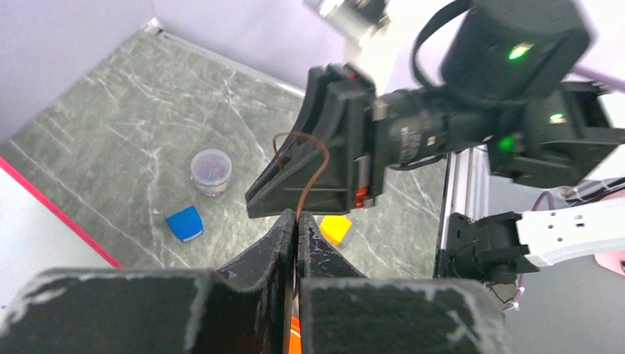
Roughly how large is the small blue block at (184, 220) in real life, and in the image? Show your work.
Actual span ≈ 5.2 cm
Edges: (177, 207), (193, 238)
Span in the image = sqrt((193 - 177)^2 + (238 - 207)^2) = 35 px
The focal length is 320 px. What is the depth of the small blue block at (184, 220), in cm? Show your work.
Depth = focal length * actual span / span in the image = 320 * 5.2 / 35 = 47.5 cm
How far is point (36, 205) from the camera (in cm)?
29.7
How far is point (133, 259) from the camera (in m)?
0.440
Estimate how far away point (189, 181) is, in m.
0.517
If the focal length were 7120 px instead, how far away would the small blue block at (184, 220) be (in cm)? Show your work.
Depth = focal length * actual span / span in the image = 7120 * 5.2 / 35 = 1057.8 cm
